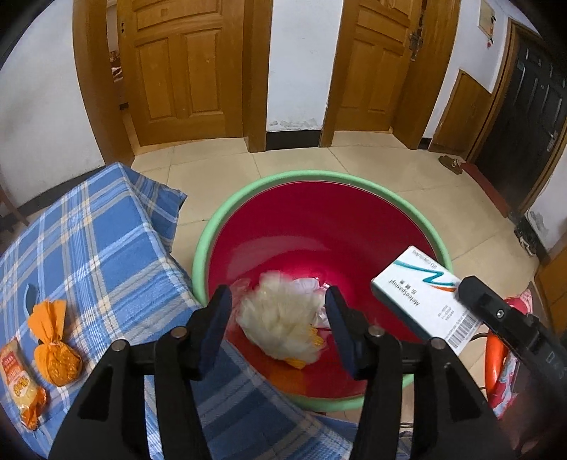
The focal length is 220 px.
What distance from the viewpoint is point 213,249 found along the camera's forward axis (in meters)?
0.18

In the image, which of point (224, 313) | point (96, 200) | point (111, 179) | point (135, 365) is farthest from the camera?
point (111, 179)

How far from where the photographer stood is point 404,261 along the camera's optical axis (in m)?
0.14

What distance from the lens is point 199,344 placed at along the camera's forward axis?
0.07 meters

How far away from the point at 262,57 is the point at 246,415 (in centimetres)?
116.4

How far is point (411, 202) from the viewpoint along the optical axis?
106.9cm

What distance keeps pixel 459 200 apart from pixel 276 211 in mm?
1592

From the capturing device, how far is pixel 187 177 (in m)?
1.05

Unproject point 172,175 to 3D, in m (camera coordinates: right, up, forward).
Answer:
(-0.599, 0.322, 1.064)

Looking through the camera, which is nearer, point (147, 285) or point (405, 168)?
point (147, 285)

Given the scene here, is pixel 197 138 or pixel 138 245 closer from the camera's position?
pixel 138 245

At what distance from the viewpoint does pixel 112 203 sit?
0.601 ft

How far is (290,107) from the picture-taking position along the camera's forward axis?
105.0cm

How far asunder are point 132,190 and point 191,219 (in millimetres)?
719

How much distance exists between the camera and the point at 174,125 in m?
1.17

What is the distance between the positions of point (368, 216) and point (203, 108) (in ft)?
4.25

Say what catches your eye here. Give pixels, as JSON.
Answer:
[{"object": "blue plaid cloth", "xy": [92, 247]}, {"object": "crumpled white tissue", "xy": [283, 318]}, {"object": "snack packet", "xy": [21, 385]}]

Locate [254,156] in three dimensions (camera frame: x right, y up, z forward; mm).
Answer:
(-150, 452, 1201)
